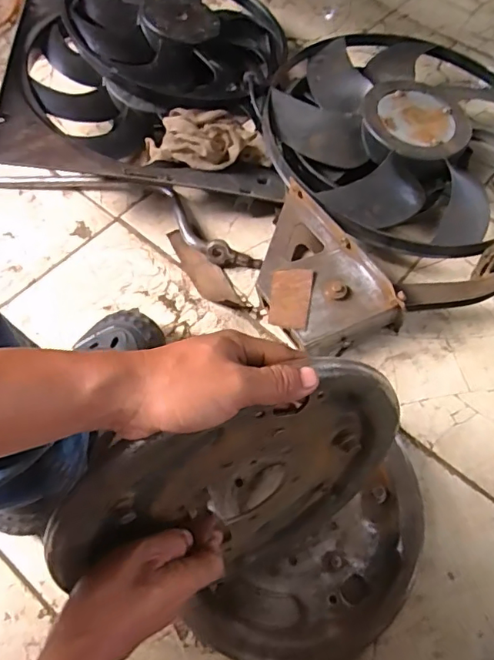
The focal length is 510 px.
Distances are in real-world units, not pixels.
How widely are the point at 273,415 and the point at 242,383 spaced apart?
0.308 ft

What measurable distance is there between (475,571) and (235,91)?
0.74 meters

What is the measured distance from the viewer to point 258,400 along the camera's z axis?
31.0 centimetres

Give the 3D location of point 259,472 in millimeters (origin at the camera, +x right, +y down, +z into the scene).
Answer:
(15, 164, 597)

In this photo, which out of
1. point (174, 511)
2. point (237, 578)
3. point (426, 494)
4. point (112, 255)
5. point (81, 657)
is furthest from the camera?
point (112, 255)

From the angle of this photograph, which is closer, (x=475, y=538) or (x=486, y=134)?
(x=475, y=538)

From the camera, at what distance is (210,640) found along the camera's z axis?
1.688ft

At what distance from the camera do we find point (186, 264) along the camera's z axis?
75.4cm

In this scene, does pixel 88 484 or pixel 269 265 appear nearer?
pixel 88 484

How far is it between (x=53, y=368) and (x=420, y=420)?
1.626 ft

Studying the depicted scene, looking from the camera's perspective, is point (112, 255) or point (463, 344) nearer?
point (463, 344)

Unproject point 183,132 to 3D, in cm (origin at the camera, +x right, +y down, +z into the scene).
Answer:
(-9.1, -28.3, 73.2)

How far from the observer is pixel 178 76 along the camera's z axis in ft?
2.62

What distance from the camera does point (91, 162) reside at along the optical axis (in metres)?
0.69

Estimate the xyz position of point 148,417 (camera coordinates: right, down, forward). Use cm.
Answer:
(-5.6, 4.9, 29.4)

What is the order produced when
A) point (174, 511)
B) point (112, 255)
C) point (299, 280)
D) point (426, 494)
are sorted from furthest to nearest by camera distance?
point (112, 255) > point (299, 280) > point (426, 494) > point (174, 511)

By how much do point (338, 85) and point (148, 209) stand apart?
36.2 centimetres

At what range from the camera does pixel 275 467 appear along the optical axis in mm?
598

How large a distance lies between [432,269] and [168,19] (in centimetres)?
57.5

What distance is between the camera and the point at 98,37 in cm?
80.3

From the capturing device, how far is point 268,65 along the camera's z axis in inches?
35.16

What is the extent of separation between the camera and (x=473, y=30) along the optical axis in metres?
0.95

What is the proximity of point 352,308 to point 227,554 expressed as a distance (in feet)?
1.05
